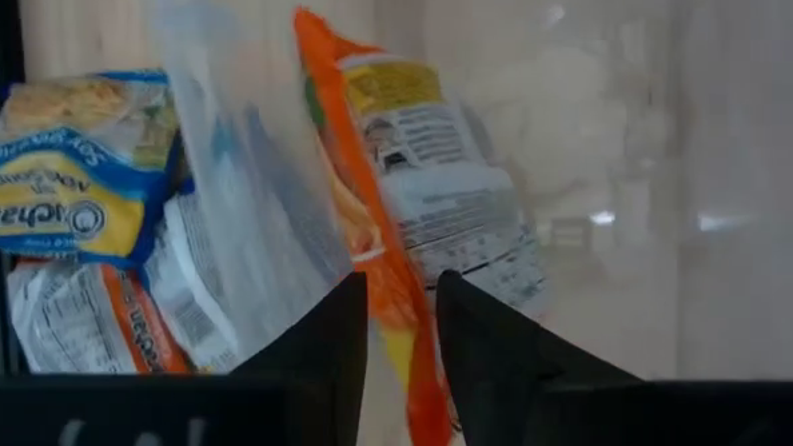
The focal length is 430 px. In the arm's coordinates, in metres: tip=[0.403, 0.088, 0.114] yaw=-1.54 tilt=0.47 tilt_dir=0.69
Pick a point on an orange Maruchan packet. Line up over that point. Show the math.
Orange Maruchan packet: at (398, 230)
Spot straight below the gripper: (408, 295)
Offset right in the image ≈ -0.001 m
Offset up in the image ≈ 0.017 m
Image right, in the arm's axes = (cos(yaw), sin(yaw)) = (cos(-1.54), sin(-1.54)) = (0.031, -1.000)
Image up, in the arm's axes = (-sin(yaw), cos(yaw)) = (1.000, 0.031)
Move = offset right * image right + offset up * image up = -0.001 * (0.031, -1.000) + 0.017 * (1.000, 0.031) = (0.017, 0.002) m
Target = tip + move = (0.403, 0.088) + (0.017, 0.002) = (0.420, 0.090) m
Length of the move = sqrt(0.017^2 + 0.002^2) = 0.017 m
Lined up before moving (within 0.02 m)? 0.017 < 0.02, so yes
